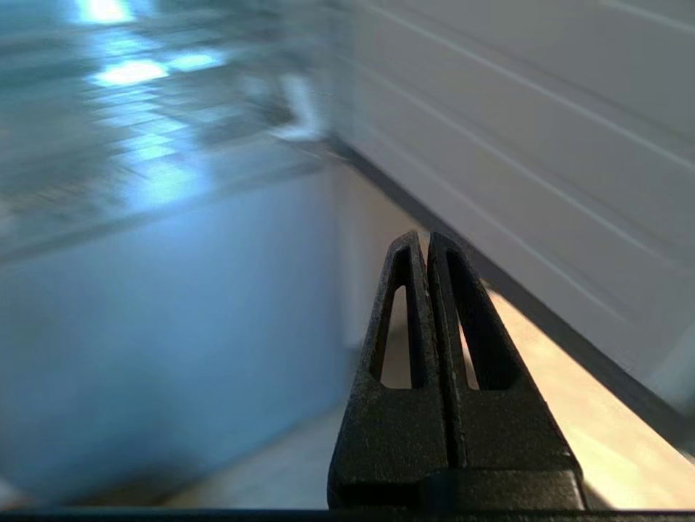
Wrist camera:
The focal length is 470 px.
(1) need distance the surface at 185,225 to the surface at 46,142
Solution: 176 millimetres
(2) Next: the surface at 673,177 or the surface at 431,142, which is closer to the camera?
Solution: the surface at 673,177
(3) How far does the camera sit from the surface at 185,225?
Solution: 643 millimetres
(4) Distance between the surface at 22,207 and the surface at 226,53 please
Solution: 304 millimetres
